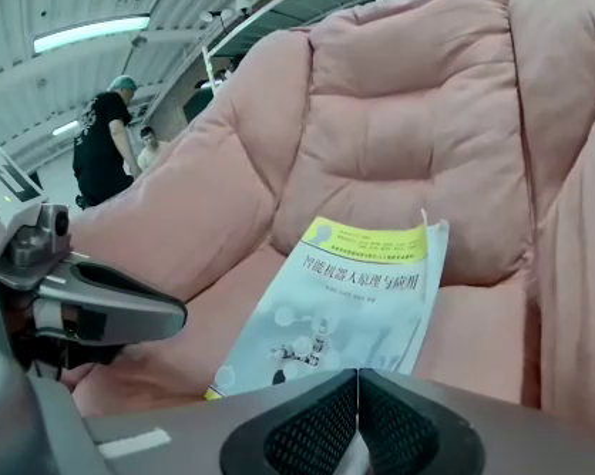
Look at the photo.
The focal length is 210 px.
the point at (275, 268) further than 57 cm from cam no
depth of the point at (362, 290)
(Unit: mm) approximately 208 mm
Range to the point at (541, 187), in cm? approximately 11.6 cm
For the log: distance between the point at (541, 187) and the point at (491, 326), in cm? approximately 14.4 cm
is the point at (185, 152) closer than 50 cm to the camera yes
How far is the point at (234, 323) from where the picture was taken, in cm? approximately 25.1 cm
